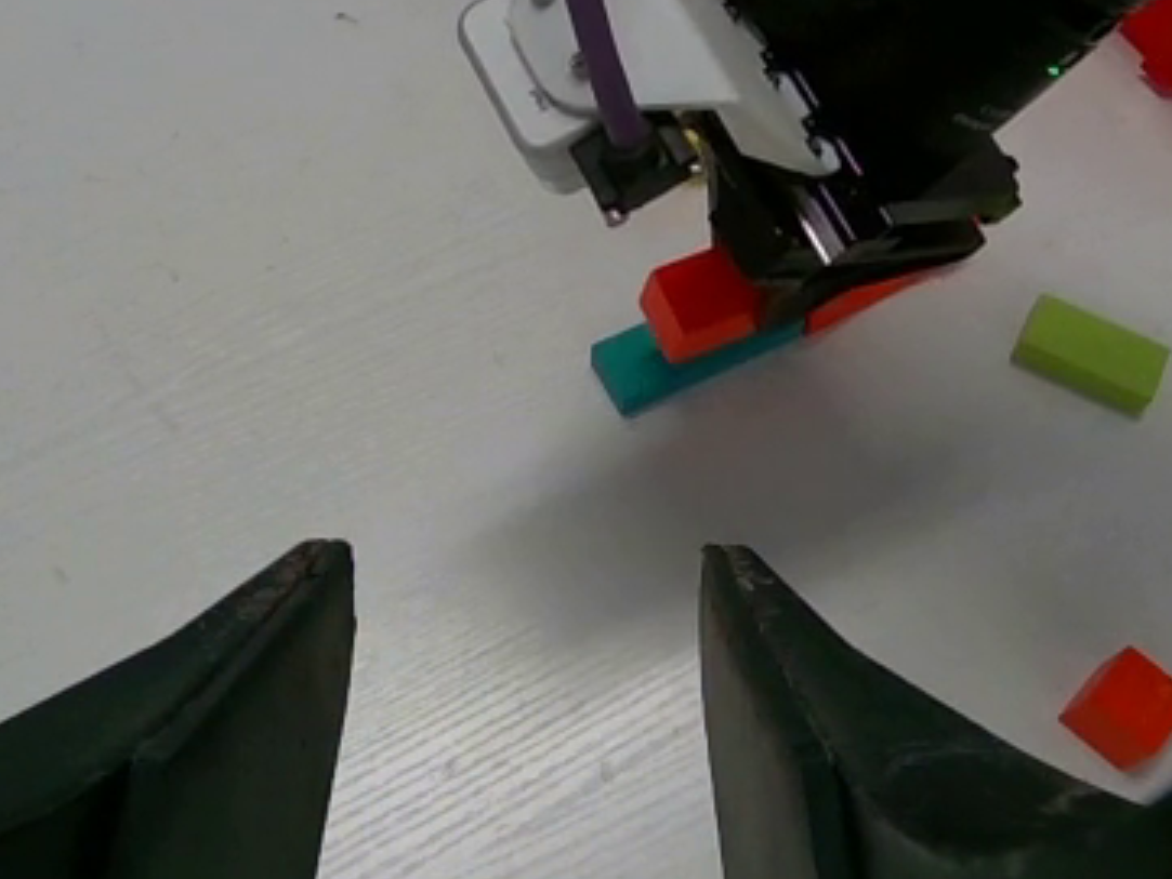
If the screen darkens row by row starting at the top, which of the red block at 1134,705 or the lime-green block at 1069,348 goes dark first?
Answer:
The lime-green block
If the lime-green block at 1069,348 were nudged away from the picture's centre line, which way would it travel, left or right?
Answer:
Right
